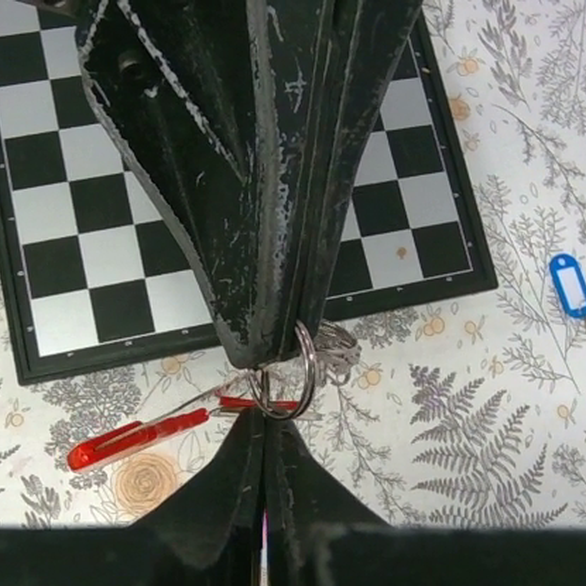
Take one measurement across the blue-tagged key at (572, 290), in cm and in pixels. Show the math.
Real size ~ 4.9 cm
Edges: (558, 254), (583, 317)
Size in the image = sqrt((583 - 558)**2 + (317 - 254)**2) = 68 px
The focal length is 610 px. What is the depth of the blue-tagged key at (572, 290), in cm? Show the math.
Depth = focal length * real size / size in the image = 610 * 4.9 / 68 = 44.0 cm
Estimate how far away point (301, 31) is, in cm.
10.4
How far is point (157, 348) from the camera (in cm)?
38.0
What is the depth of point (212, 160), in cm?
12.7
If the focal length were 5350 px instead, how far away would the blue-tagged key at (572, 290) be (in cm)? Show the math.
Depth = focal length * real size / size in the image = 5350 * 4.9 / 68 = 385.5 cm
